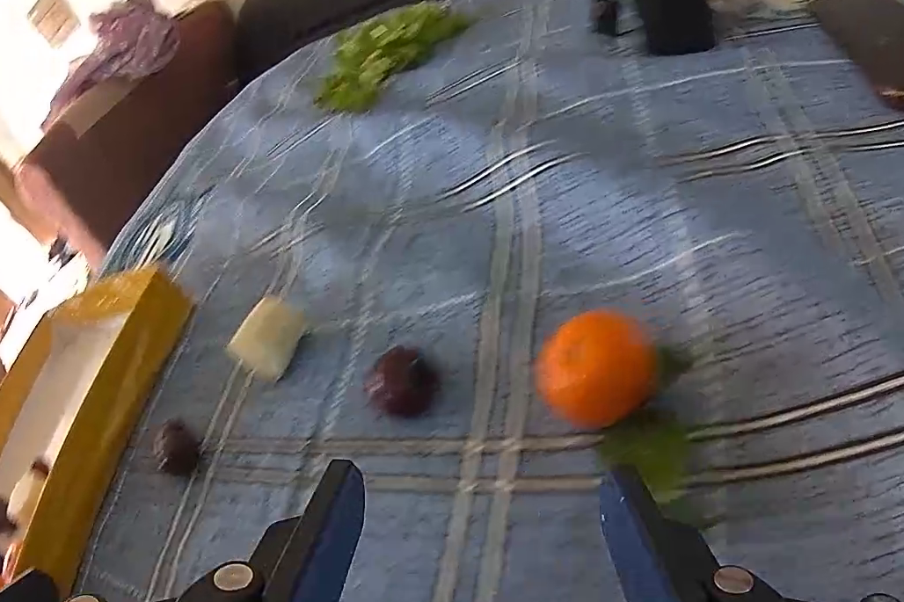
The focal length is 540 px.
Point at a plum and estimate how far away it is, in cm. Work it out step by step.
Location: (404, 380)
Edges: (377, 359), (429, 410)
Size in the image = √((429 − 377)² + (410 − 359)²) = 73 px
True size ≈ 2.9 cm
Depth = focal length × true size / size in the image = 540 × 2.9 / 73 = 21.5 cm
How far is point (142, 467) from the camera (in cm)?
26.2
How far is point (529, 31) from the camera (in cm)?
42.8
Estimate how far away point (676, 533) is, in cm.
8.6
